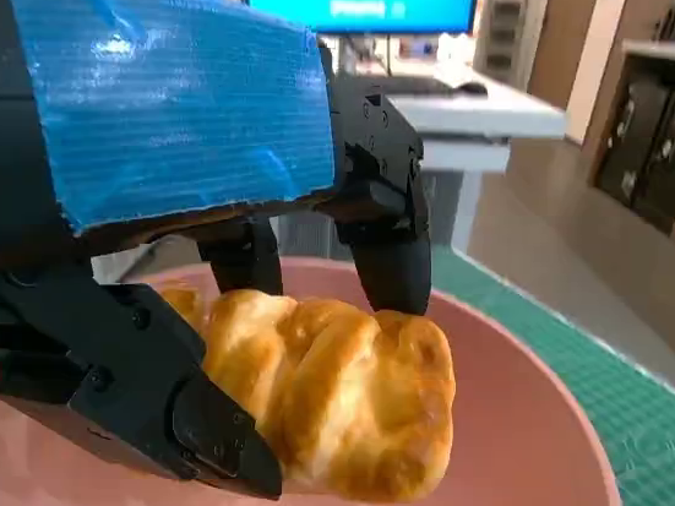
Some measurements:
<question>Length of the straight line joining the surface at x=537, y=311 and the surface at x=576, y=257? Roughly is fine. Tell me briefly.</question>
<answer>About 2.2 m, straight-line.</answer>
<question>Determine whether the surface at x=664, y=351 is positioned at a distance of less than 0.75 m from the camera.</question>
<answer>nope</answer>
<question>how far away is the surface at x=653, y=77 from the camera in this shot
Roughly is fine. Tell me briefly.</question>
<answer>2.8 m from the camera.</answer>
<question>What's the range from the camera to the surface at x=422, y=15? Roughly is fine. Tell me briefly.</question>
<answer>Somewhere near 1.2 m.</answer>
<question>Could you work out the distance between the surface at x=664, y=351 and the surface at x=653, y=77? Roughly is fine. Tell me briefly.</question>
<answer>About 1.8 m apart.</answer>
